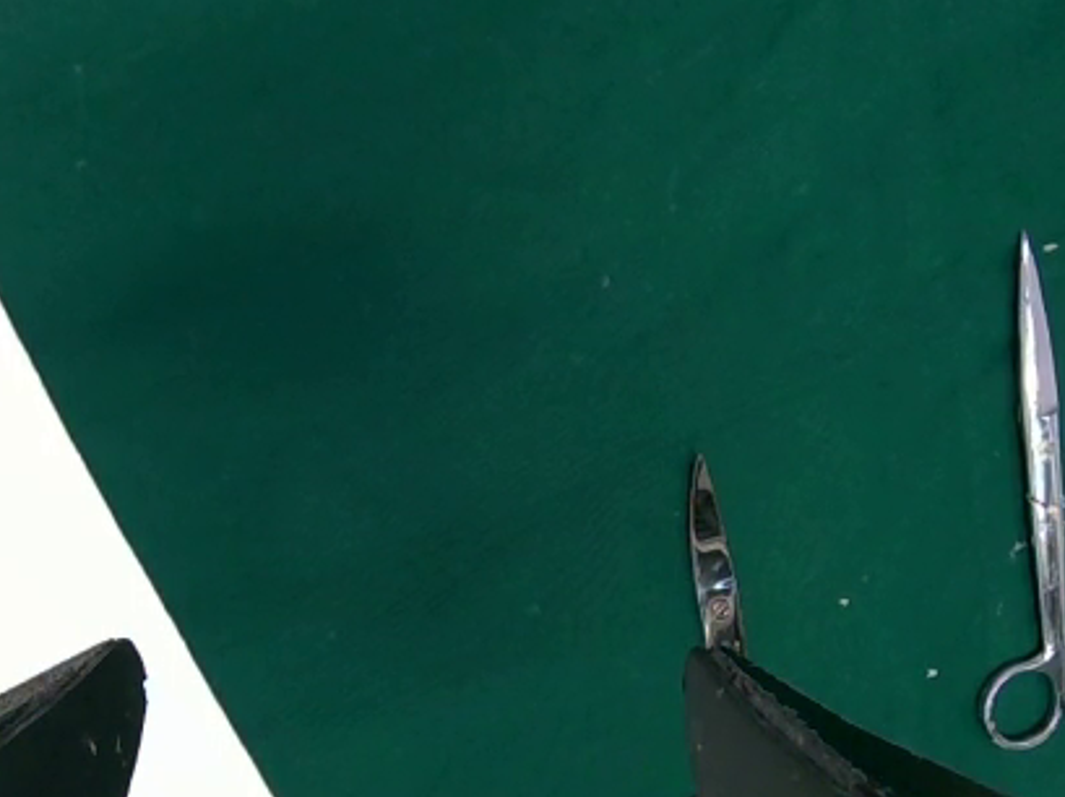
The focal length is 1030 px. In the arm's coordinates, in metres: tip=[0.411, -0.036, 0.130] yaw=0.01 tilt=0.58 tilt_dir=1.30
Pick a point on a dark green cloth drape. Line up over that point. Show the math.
Dark green cloth drape: at (394, 235)
Going straight down, the gripper lands at: (357, 473)
Error right in the image ≈ 0.010 m
Error up in the image ≈ 0.056 m
Image right, in the arm's axes = (cos(yaw), sin(yaw)) = (cos(0.01), sin(0.01)) = (1.000, 0.010)
Image up, in the arm's axes = (-sin(yaw), cos(yaw)) = (-0.010, 1.000)
Move = error right · image right + error up · image up = 0.010 · (1.000, 0.010) + 0.056 · (-0.010, 1.000) = (0.009, 0.056) m
Target = tip + move = (0.411, -0.036) + (0.009, 0.056) = (0.420, 0.020) m
Length of the move = √(0.009² + 0.056²) = 0.057 m
Lined up already (within 0.02 m)? 0.057 ≥ 0.02, so no
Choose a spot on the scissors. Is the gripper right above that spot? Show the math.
Scissors: at (1061, 652)
Going straight down, the gripper lands at: (357, 473)
Error right in the image ≈ 0.210 m
Error up in the image ≈ -0.063 m
Image right, in the arm's axes = (cos(yaw), sin(yaw)) = (cos(0.01), sin(0.01)) = (1.000, 0.010)
Image up, in the arm's axes = (-sin(yaw), cos(yaw)) = (-0.010, 1.000)
Move = error right · image right + error up · image up = 0.210 · (1.000, 0.010) + (-0.063) · (-0.010, 1.000) = (0.211, -0.061) m
Target = tip + move = (0.411, -0.036) + (0.211, -0.061) = (0.622, -0.097) m
Length of the move = √(0.211² + (-0.061)²) = 0.220 m
Lined up (within 0.02 m)? 0.220 ≥ 0.02, so no
